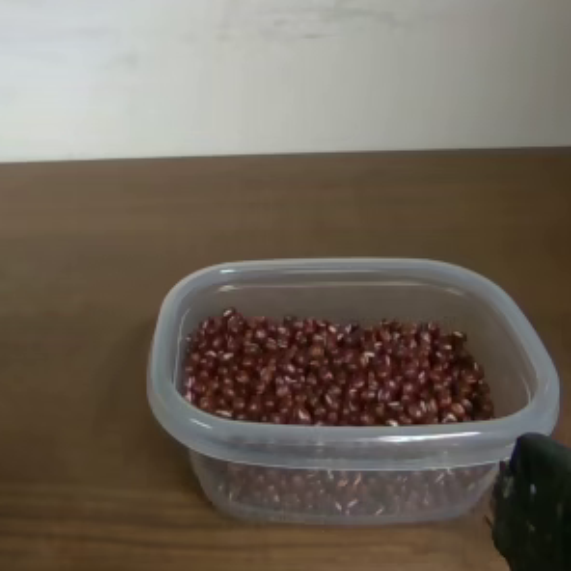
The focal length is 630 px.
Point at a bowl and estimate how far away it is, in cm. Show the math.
Pixel: (292, 473)
Opposite edges: (149, 391), (558, 391)
Span in pixels = 558 - 149 = 409 px
Actual span ~ 15.4 cm
Depth = focal length * actual span / span in pixels = 630 * 15.4 / 409 = 23.7 cm
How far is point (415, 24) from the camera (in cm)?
55.9
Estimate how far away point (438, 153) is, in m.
0.609
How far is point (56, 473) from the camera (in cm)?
30.1
